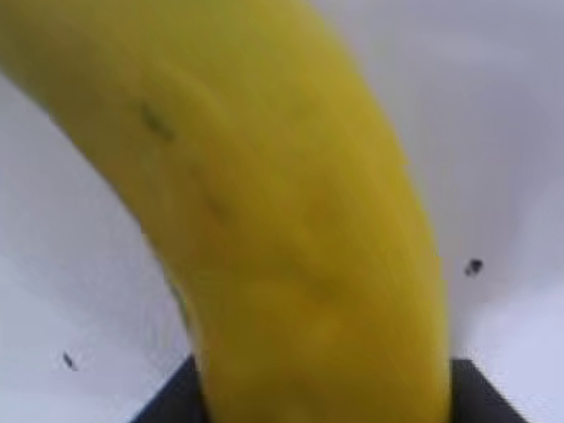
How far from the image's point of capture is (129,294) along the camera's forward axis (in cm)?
13.7

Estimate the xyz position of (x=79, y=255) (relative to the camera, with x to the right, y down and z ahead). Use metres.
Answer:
(-0.036, 0.008, 0.136)

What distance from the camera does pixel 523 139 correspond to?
5.02 inches

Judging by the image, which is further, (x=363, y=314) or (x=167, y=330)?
(x=167, y=330)

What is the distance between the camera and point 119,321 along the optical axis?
5.47 inches

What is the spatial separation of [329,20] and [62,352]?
78 millimetres

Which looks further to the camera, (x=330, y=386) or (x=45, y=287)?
(x=45, y=287)

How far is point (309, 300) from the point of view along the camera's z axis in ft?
0.298

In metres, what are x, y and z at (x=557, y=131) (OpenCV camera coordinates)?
(0.048, -0.014, 0.127)

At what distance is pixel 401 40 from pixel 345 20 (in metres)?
0.010

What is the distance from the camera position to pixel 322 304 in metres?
0.091

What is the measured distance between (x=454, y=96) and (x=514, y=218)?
2.5 cm

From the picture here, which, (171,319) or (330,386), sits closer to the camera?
(330,386)

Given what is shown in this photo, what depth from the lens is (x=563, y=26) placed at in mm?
122

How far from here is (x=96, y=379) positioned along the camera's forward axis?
0.142 meters

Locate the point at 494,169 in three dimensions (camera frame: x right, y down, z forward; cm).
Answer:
(3.8, -0.7, 12.9)

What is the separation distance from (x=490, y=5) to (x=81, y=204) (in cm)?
7.8

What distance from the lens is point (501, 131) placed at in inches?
5.01

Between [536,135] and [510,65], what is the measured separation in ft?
0.044

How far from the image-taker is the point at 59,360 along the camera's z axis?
141mm

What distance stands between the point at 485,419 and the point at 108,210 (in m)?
0.074
